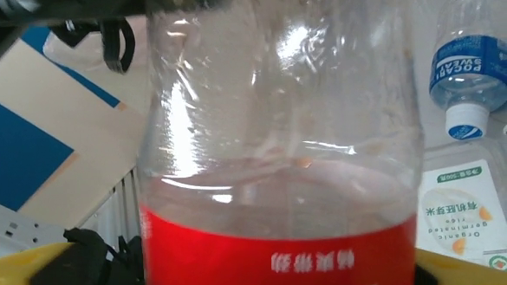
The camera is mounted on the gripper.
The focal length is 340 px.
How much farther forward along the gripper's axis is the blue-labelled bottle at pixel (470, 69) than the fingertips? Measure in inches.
9 inches
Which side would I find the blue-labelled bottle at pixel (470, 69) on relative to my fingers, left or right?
right
